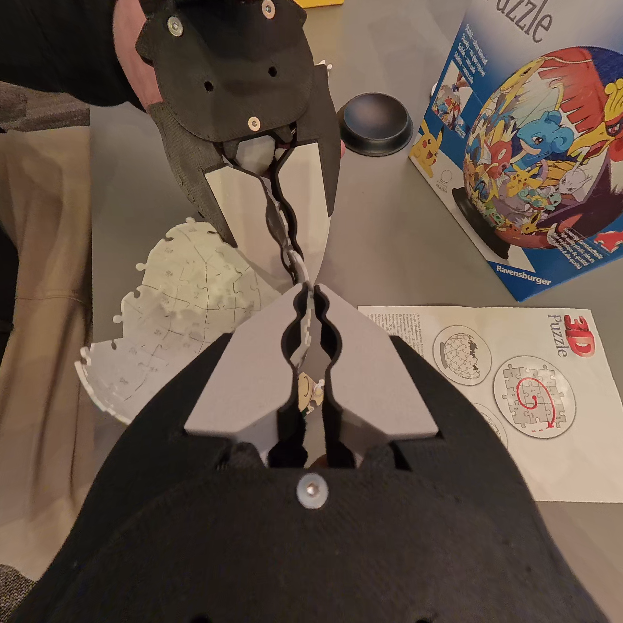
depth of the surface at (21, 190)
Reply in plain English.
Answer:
From the look of it, the surface at (21, 190) is 27.7 centimeters from the camera.
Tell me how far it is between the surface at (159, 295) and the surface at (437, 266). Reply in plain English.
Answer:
The surface at (159, 295) and the surface at (437, 266) are 24.3 centimeters apart.
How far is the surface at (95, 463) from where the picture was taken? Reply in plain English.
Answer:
The distance between the lens and the surface at (95, 463) is 19.7 centimeters.
